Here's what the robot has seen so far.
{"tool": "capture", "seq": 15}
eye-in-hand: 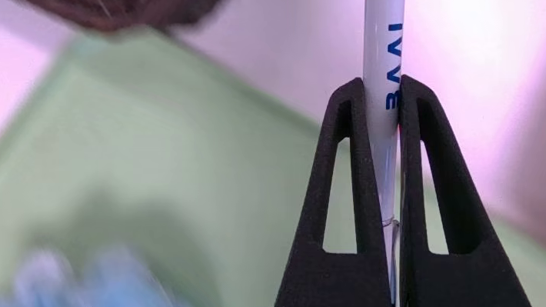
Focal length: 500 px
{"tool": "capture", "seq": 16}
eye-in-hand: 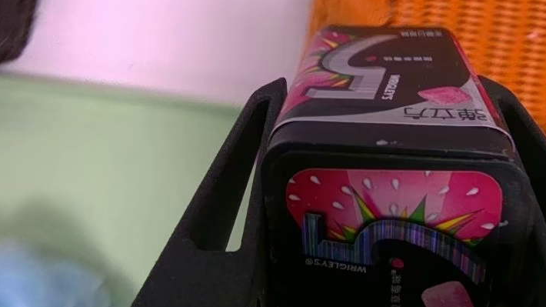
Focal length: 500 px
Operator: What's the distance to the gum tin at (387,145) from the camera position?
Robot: 3.3 inches.
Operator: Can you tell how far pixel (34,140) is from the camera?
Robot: 15.2 inches.
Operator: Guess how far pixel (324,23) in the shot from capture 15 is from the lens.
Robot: 12.5 inches.
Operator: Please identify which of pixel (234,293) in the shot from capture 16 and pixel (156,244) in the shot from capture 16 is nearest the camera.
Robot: Pixel (234,293) in the shot from capture 16.
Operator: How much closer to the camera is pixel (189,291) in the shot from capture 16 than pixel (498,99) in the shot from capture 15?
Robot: 8.3 inches.
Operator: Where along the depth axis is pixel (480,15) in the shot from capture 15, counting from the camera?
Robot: 11.9 inches.
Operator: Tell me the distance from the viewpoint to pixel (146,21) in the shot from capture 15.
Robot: 8.9 inches.
